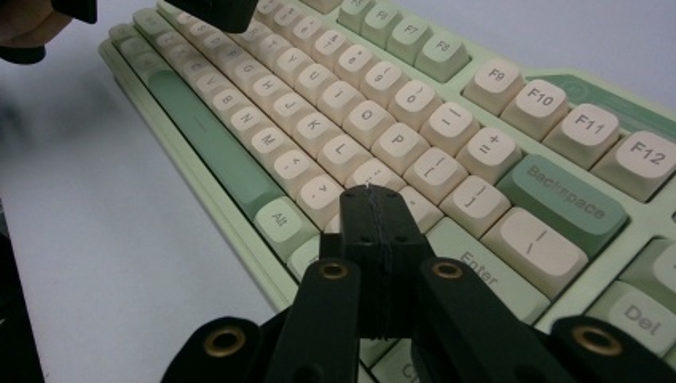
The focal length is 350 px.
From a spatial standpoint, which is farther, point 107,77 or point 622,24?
point 107,77

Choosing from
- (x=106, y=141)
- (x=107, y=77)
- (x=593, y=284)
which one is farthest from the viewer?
(x=107, y=77)

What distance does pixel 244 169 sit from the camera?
15.0 centimetres

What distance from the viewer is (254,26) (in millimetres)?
198

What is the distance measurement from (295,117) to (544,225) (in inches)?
4.21

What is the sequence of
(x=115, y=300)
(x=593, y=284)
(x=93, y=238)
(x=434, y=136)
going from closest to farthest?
(x=593, y=284) → (x=434, y=136) → (x=115, y=300) → (x=93, y=238)

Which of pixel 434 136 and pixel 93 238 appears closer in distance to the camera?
pixel 434 136

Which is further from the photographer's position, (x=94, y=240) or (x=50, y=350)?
(x=94, y=240)

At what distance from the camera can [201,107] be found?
174 millimetres

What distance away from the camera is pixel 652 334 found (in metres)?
0.09

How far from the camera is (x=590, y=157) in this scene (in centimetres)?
11.8

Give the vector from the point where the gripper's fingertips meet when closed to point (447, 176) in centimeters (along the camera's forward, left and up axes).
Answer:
(1.4, -3.1, 1.2)

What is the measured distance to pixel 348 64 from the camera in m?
0.16

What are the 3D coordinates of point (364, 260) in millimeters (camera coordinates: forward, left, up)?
(70, -5, -14)

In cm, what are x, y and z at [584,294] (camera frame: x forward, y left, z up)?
(10.5, -7.5, -3.1)

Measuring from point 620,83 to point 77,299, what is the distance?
11.20 inches

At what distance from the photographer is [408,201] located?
12.6cm

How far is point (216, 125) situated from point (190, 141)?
0.01 metres

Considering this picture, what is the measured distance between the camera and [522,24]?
0.20 m

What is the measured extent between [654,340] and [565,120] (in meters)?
0.07

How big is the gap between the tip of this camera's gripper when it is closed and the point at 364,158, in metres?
0.03

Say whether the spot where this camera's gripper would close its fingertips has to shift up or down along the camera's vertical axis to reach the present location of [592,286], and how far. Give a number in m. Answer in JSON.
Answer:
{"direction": "down", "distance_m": 0.023}

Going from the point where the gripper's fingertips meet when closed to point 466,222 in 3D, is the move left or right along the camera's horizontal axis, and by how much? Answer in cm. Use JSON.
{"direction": "right", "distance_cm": 3.6}

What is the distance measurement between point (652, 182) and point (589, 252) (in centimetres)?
3.0

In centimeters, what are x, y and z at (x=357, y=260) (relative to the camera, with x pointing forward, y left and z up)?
(7.0, -0.4, -1.4)

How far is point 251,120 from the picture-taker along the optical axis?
6.37 inches

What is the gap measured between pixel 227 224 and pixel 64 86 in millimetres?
212
